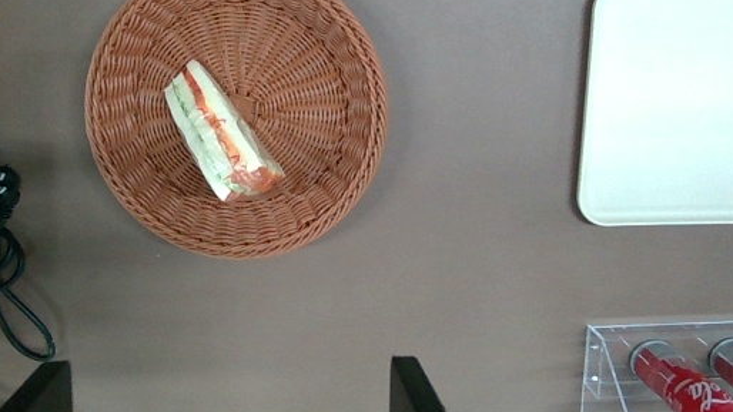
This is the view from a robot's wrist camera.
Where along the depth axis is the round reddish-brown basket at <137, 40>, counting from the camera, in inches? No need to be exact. It's 22 inches away.
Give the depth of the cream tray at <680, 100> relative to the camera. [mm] It's roughly 586 millimetres from the lens.
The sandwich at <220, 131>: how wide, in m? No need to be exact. 0.06 metres
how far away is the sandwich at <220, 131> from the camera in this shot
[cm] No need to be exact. I'd say 50 centimetres.
